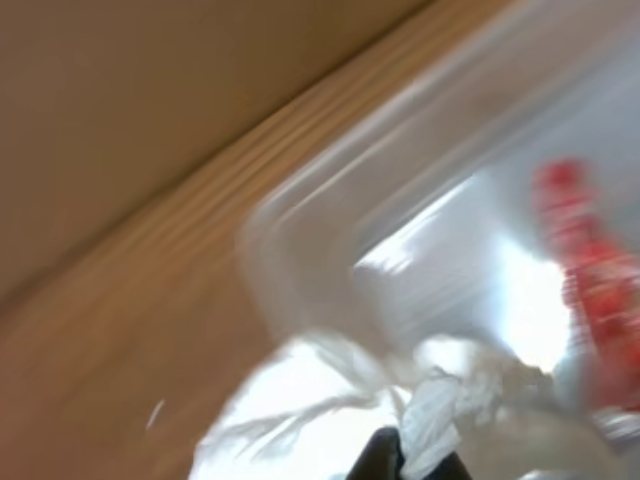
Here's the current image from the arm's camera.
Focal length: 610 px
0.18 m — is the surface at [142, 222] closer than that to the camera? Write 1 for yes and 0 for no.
0
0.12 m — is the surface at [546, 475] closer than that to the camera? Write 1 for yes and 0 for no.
0
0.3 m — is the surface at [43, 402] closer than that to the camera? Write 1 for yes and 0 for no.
0
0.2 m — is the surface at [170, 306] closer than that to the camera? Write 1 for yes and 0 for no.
0
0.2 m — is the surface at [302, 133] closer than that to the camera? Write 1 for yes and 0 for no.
0
